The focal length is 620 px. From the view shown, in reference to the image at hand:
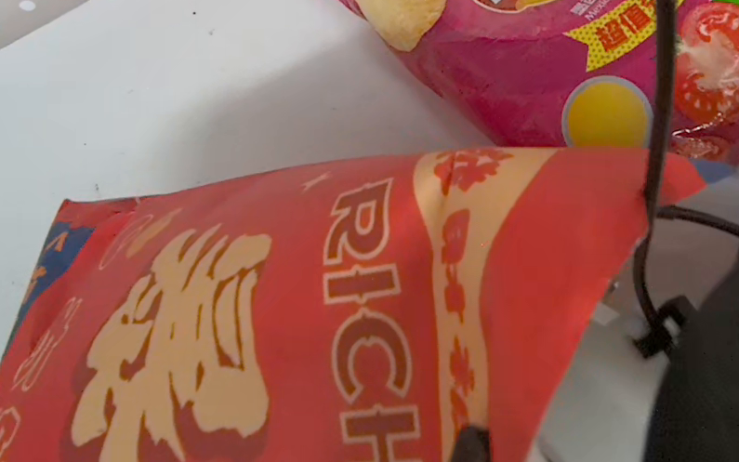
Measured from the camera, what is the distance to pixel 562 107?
0.889ft

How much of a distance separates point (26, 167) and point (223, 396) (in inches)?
14.82

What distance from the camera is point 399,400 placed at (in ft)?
0.381

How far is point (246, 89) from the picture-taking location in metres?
0.413

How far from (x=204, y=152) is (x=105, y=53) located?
120mm

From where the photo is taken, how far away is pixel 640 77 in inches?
10.13

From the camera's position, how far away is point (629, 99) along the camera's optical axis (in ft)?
0.848

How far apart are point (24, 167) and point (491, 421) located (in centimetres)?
44.2

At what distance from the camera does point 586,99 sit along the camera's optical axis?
26.6 cm

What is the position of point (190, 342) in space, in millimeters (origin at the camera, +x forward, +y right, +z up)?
(154, -37, -21)

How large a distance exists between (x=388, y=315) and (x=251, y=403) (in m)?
0.034

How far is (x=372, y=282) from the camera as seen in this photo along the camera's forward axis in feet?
0.413

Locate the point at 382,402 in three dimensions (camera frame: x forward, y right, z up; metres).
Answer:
(0.119, 0.004, -0.027)

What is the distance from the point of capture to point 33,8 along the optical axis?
0.499 meters

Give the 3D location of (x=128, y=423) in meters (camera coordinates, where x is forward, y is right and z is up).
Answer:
(0.159, -0.050, -0.037)

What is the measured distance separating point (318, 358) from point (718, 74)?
0.215 metres

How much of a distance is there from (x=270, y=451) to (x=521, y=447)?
58 millimetres

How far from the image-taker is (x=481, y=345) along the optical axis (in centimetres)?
10.2
